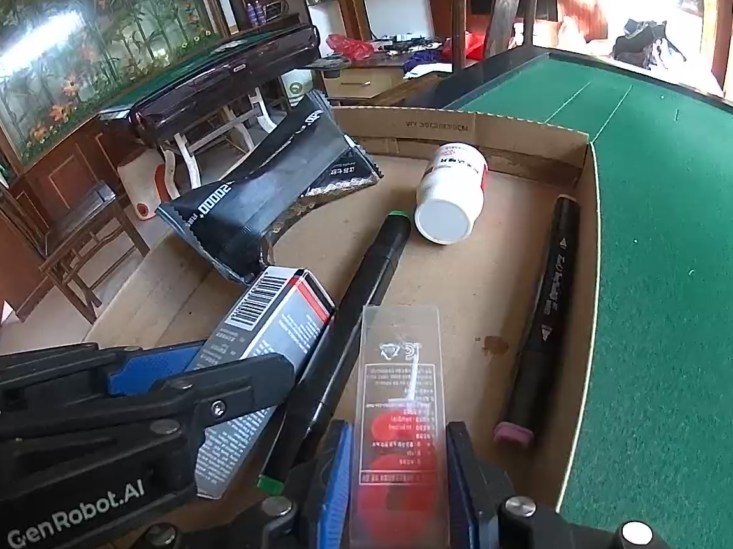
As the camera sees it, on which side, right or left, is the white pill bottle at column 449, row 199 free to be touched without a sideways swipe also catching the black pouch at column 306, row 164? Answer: right
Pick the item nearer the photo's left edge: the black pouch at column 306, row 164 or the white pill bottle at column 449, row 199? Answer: the black pouch
